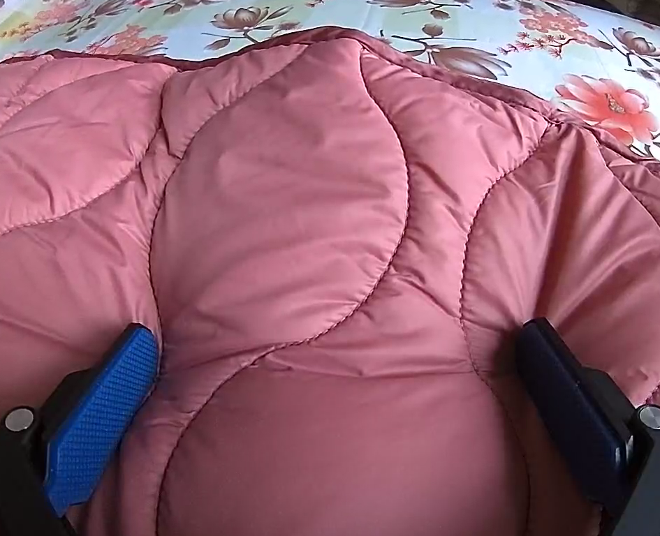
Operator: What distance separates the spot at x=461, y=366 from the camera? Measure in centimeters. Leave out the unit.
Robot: 10.8
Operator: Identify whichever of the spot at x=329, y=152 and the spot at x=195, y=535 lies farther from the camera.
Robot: spot at x=329, y=152
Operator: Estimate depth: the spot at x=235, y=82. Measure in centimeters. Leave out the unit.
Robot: 14.9
